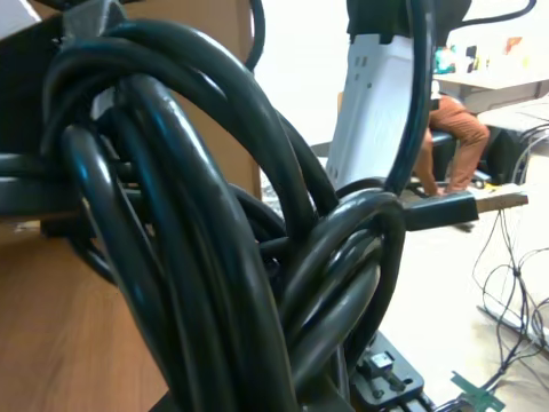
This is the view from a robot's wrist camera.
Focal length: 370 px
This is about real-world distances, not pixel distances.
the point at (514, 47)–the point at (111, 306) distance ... 300cm
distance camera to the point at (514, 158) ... 229cm
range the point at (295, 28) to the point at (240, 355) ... 252cm
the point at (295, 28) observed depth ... 232cm
